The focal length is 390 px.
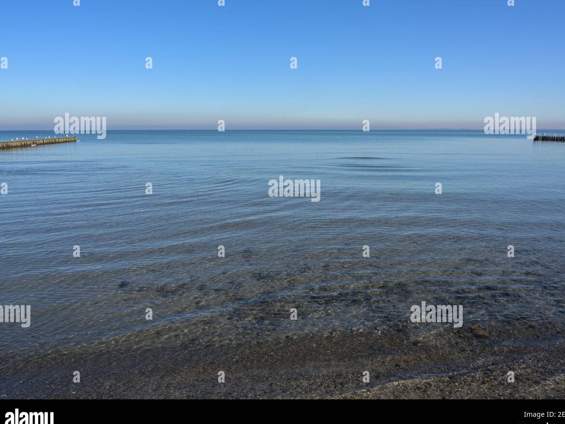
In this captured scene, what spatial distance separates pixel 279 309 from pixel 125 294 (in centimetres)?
420

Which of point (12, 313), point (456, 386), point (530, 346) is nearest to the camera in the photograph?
point (456, 386)

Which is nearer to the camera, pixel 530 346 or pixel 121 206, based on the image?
pixel 530 346

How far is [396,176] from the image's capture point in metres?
36.7

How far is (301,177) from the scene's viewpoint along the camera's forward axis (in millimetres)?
35772

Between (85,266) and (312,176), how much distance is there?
2680 centimetres

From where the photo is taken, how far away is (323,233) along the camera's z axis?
16425 millimetres

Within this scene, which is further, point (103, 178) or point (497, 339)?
point (103, 178)

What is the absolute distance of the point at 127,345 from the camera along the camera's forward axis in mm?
8144

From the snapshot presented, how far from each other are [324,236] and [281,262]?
3.70 meters

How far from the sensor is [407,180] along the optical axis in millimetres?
33273

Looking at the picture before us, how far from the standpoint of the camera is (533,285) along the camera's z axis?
424 inches

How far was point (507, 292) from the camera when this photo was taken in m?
10.3

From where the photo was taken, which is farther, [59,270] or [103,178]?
[103,178]

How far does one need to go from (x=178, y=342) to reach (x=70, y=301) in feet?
12.3

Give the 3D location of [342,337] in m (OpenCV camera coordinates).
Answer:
(1.28, 2.68, 8.27)

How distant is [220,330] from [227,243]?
6786 millimetres

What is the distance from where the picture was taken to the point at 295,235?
16.2 meters

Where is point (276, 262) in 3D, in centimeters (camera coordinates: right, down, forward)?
(-18, 168, 1289)

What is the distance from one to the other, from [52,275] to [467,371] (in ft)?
36.9

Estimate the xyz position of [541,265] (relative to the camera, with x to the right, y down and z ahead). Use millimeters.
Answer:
(8337, 1718, 12322)

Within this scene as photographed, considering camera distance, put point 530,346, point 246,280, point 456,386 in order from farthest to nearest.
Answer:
point 246,280 → point 530,346 → point 456,386

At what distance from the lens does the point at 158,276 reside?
38.5 feet
